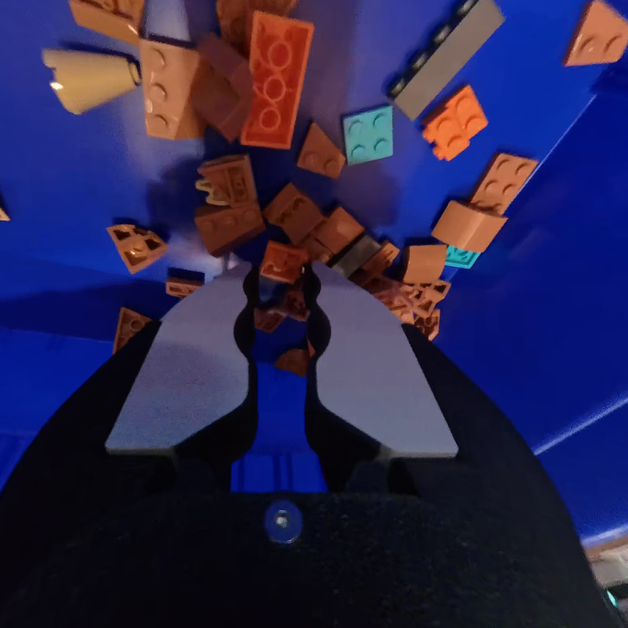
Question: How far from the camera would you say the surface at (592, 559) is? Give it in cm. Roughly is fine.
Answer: 129 centimeters

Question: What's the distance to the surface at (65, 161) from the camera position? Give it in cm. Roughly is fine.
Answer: 10 centimeters

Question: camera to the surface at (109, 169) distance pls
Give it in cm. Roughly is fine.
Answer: 11 centimeters

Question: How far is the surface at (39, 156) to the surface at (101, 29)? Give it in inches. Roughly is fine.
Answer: 2 inches

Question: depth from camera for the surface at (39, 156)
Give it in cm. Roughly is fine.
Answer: 10 centimeters

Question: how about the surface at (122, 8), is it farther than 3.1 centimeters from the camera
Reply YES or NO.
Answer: YES

